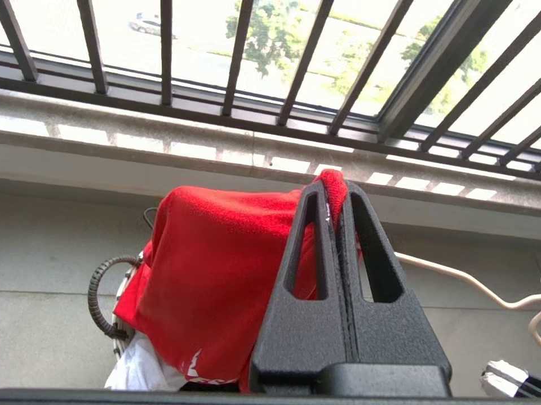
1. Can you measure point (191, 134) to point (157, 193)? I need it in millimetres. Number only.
207
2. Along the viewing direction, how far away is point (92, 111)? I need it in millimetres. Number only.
807
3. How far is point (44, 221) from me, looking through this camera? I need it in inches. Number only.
37
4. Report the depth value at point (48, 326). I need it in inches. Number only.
33
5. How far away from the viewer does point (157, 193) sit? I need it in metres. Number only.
0.96
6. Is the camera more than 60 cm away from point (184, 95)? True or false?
True
